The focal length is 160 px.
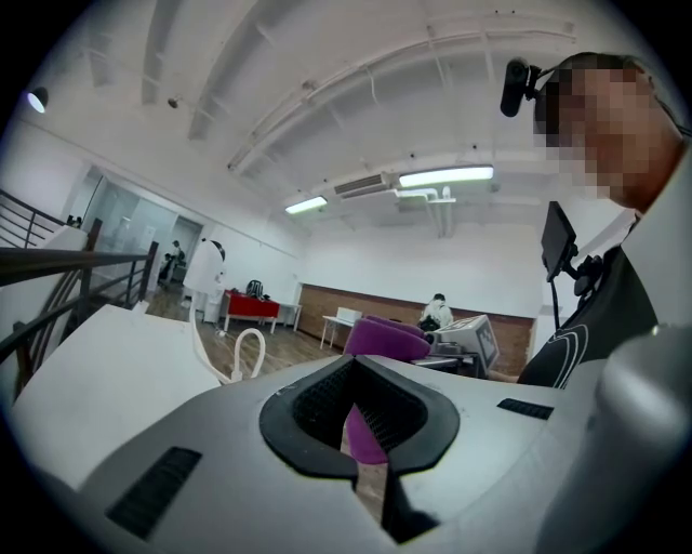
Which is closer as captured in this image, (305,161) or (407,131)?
(407,131)

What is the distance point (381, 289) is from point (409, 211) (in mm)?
1773

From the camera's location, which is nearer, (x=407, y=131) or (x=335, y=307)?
(x=407, y=131)

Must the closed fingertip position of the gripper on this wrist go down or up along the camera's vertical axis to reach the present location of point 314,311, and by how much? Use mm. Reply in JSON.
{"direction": "down", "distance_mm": 978}

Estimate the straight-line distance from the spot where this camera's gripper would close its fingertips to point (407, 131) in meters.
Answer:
2.749

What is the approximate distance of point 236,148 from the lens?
99.92 inches

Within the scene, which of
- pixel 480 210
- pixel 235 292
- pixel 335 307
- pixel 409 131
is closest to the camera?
pixel 409 131

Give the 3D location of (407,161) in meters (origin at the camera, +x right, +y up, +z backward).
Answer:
(0.886, 1.798, -2.229)

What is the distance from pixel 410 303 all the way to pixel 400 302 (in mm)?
205

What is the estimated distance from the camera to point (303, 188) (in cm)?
347.8

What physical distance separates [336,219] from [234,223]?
2.621 metres

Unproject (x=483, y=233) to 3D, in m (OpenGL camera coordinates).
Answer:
(2.610, 0.820, -2.661)

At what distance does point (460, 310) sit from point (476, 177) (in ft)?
7.213

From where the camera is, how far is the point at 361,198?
253.2cm

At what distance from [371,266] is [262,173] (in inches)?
135.68

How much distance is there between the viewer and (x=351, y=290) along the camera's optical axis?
3964mm

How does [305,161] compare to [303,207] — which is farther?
[303,207]

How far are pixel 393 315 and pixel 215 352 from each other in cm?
325.4

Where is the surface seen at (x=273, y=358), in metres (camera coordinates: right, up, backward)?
(-1.293, -1.391, -2.386)

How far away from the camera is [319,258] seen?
189.64 inches

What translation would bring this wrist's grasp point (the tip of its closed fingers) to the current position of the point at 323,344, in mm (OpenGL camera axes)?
(-685, -1678, -3727)

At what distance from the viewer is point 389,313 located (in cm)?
338.0

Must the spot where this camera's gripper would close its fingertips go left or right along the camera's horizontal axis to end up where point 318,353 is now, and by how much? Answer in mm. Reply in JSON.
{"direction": "left", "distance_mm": 695}

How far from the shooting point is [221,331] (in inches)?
100.82

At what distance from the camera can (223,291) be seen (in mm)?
3058

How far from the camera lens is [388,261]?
3.638m

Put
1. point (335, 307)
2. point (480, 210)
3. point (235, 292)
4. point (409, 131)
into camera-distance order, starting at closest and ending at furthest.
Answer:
1. point (409, 131)
2. point (480, 210)
3. point (235, 292)
4. point (335, 307)
